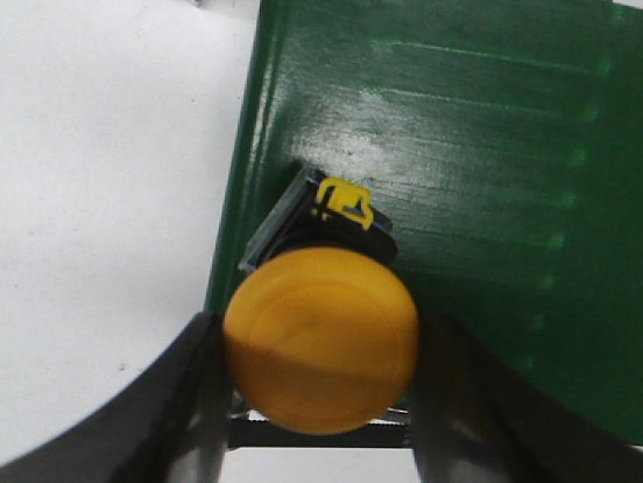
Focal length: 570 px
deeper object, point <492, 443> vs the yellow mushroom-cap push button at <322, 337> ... yellow mushroom-cap push button at <322, 337>
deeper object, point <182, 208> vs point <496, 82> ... point <182, 208>
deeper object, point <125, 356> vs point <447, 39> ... point <125, 356>
